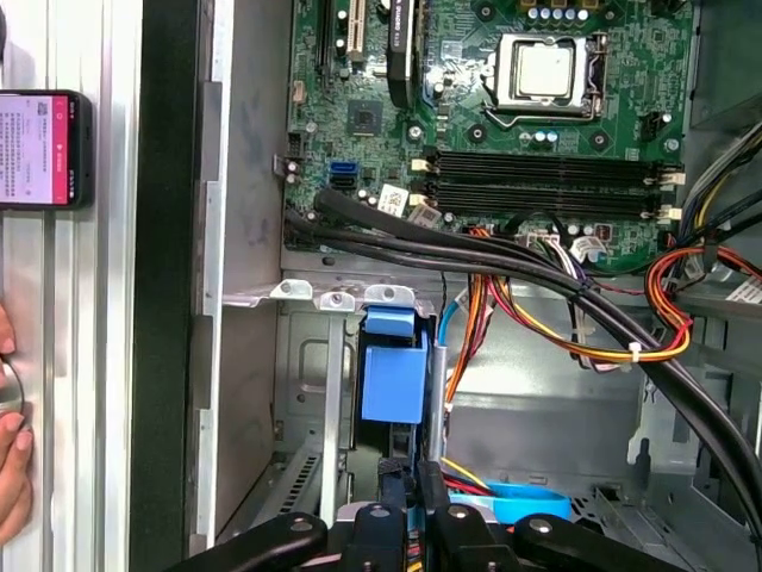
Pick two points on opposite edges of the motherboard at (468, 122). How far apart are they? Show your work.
Physical size: about 24.6 cm
Opposite edges: (290, 110), (682, 137)
Size in the image = sqrt((682 - 290)^2 + (137 - 110)^2) = 393 px
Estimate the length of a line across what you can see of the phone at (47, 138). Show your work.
Physical size: about 8.0 cm
Opposite edges: (47, 91), (47, 209)
Size in the image = 209 - 91 = 118 px
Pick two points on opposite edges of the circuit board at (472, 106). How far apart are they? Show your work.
Physical size: about 24.6 cm
Opposite edges: (289, 106), (684, 106)
Size in the image = 684 - 289 = 395 px
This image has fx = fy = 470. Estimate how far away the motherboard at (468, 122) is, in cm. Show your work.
Distance = focal length * physical size / size in the image = 470 * 24.6 / 393 = 29.4 cm
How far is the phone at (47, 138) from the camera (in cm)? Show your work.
Distance = focal length * physical size / size in the image = 470 * 8.0 / 118 = 31.9 cm
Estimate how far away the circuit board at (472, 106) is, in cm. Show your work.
Distance = focal length * physical size / size in the image = 470 * 24.6 / 395 = 29.3 cm
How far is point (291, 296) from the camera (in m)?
0.164
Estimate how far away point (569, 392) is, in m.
0.318
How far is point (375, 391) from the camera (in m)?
0.165
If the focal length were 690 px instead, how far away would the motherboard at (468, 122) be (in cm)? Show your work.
Distance = focal length * physical size / size in the image = 690 * 24.6 / 393 = 43.2 cm
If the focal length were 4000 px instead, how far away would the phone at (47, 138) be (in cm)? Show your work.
Distance = focal length * physical size / size in the image = 4000 * 8.0 / 118 = 271.2 cm
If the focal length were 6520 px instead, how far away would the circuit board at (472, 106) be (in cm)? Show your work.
Distance = focal length * physical size / size in the image = 6520 * 24.6 / 395 = 406.1 cm
